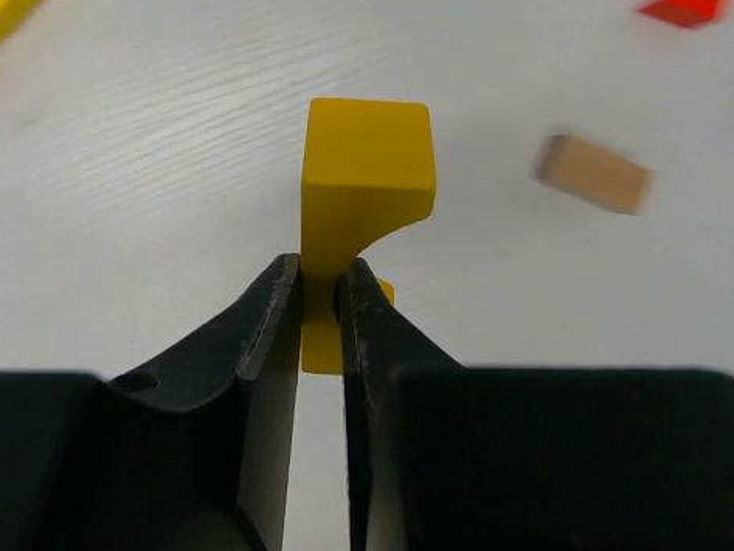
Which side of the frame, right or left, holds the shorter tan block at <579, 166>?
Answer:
Right
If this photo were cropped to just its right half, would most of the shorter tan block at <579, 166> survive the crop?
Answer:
Yes
